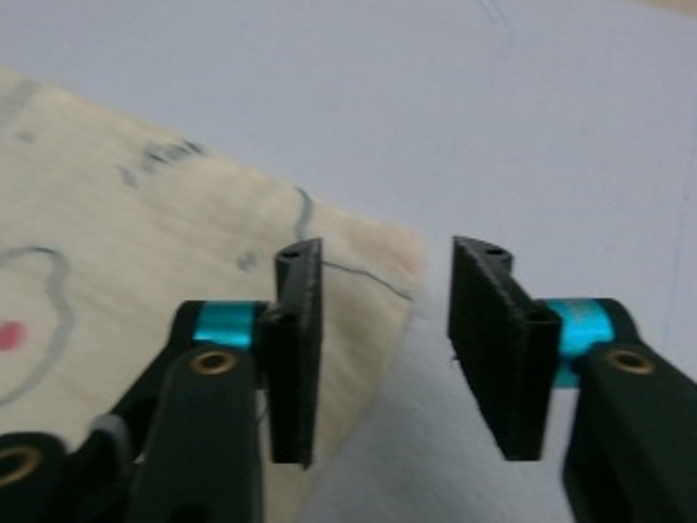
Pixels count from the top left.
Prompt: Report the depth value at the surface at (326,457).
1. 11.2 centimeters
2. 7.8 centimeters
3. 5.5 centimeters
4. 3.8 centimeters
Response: 1. 11.2 centimeters

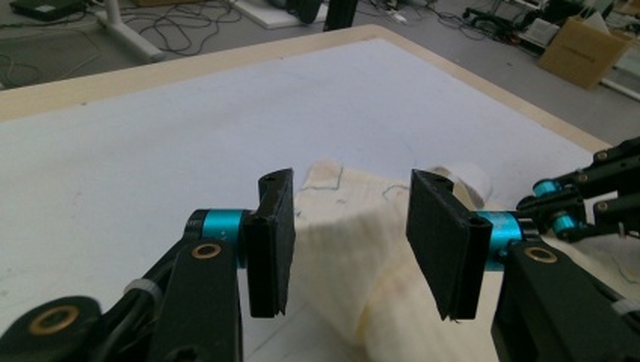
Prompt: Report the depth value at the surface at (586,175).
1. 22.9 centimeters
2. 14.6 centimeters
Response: 1. 22.9 centimeters

